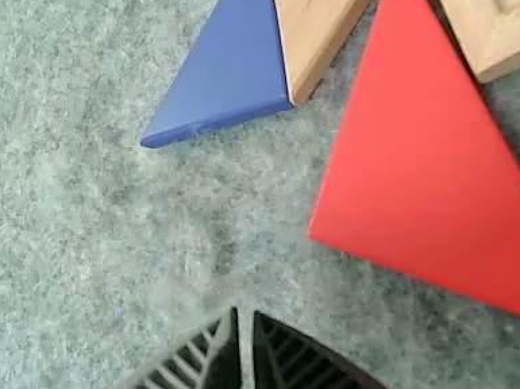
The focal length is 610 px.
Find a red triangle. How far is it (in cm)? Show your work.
Pixel: (427, 196)
Endpoints: (336, 246), (508, 149)
Size in pixels = √((508 - 336)² + (246 - 149)²) = 197 px
Actual size ≈ 3.8 cm
Distance = focal length · actual size / size in pixels = 610 · 3.8 / 197 = 11.8 cm
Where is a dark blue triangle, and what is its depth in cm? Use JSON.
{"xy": [230, 81], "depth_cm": 13.8}
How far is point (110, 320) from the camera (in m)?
0.152
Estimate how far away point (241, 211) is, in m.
0.141
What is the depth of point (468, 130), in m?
0.117
